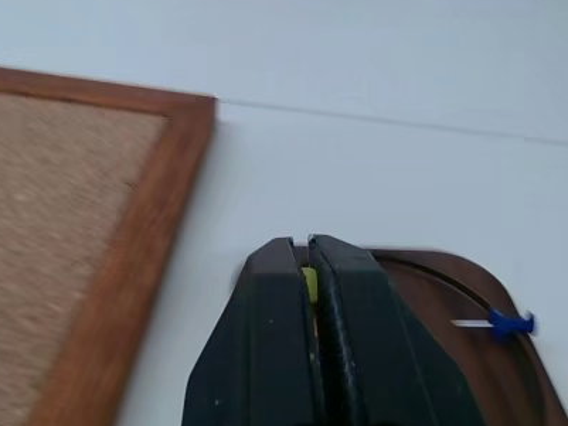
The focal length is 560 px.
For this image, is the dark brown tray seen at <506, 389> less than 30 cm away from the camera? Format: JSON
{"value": true}
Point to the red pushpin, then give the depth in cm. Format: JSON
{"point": null, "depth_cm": null}
